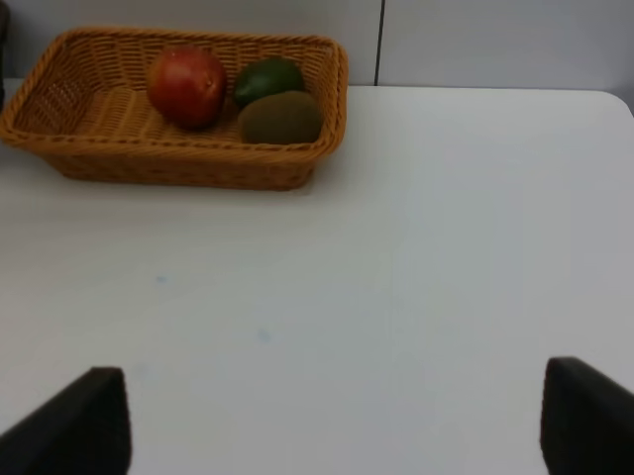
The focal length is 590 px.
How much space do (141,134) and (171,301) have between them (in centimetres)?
21.4

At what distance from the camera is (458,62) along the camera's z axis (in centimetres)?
65.8

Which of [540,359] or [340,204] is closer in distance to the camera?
[540,359]

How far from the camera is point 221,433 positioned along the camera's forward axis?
38.8 cm

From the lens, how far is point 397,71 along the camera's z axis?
668 millimetres

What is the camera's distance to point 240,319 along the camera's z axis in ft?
1.483

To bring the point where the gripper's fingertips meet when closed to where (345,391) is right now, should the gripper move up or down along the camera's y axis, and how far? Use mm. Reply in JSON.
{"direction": "down", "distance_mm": 72}

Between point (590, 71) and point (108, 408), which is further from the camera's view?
point (590, 71)

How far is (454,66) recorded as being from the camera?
2.170 ft

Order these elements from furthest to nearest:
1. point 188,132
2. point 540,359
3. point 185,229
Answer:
point 188,132 > point 185,229 > point 540,359

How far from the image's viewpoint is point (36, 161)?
58.1 cm

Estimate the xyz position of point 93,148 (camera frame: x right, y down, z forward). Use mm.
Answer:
(-180, -76, 490)

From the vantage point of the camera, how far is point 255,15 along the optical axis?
62.9cm

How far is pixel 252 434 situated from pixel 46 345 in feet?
0.550

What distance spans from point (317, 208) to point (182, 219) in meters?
0.120

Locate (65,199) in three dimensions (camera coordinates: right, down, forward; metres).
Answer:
(-0.225, -0.038, 0.544)

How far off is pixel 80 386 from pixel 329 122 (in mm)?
448

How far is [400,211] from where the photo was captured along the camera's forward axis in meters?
0.536

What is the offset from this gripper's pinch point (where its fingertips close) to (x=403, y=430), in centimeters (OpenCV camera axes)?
(5.3, 9.3, 27.1)

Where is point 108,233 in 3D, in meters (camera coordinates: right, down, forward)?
(-0.177, -0.007, 0.514)

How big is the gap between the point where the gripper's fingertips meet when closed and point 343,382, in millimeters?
303

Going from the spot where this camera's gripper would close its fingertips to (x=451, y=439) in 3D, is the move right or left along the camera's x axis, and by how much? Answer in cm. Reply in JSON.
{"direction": "right", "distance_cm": 8.3}

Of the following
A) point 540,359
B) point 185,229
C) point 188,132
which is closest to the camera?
point 540,359

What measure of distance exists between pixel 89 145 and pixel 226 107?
6.91 inches

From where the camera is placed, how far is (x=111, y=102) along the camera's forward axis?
63.6cm

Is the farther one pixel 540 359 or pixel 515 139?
pixel 515 139

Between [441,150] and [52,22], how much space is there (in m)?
0.431
